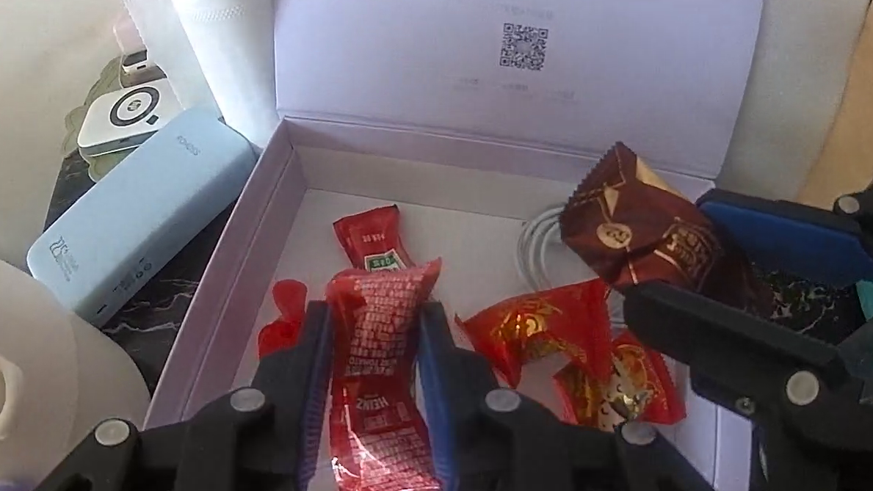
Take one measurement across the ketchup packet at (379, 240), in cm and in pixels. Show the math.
Actual size: about 2.8 cm
Opposite edges: (345, 250), (399, 236)
Apparent size = sqrt((399 - 345)^2 + (250 - 236)^2) = 56 px
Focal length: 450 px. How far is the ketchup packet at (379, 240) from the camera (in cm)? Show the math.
Distance = focal length * actual size / apparent size = 450 * 2.8 / 56 = 22.5 cm
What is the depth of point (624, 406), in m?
0.149
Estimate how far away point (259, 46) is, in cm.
19.9
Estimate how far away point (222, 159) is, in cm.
24.5
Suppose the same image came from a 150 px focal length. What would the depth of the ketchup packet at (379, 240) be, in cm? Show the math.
Distance = focal length * actual size / apparent size = 150 * 2.8 / 56 = 7.5 cm
